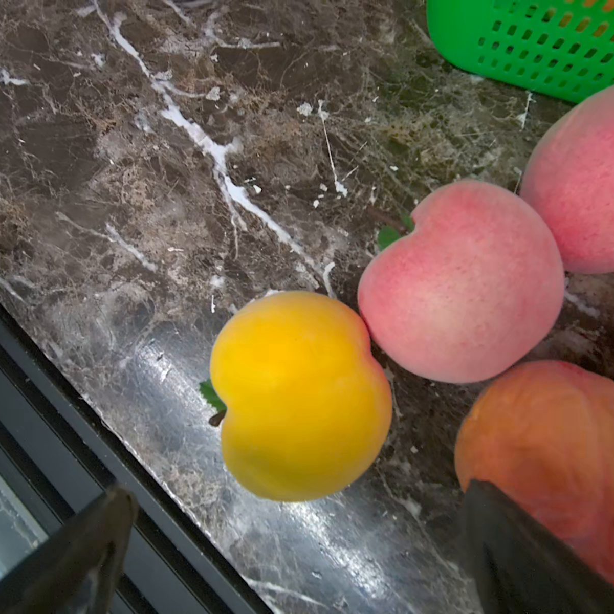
Lining up with the basket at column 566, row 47 — what's the left/right and up/down move for the gripper in millimeters?
Answer:
123 right / 117 up
Question for the scene: gripper goes 60 millimetres ahead in its facing direction — is the basket still beyond it? True or false?
Answer:
true
Which direction and how far sideways to align the fingertips with the round yellow matte-skinned peach at column 300, row 380 in millimeters?
Answer:
1 left
